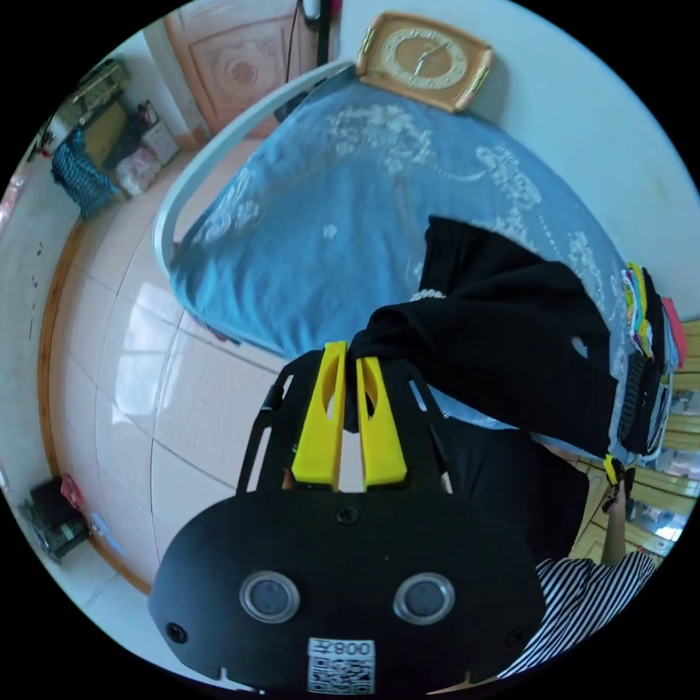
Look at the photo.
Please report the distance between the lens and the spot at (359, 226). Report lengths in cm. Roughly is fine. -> 37 centimeters
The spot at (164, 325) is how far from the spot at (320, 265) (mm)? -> 1131 millimeters
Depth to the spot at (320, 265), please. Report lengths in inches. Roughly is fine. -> 14 inches
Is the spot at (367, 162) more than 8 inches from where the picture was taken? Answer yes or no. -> yes
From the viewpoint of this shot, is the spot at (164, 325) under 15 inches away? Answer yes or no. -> no
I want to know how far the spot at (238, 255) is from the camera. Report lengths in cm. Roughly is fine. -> 34 centimeters
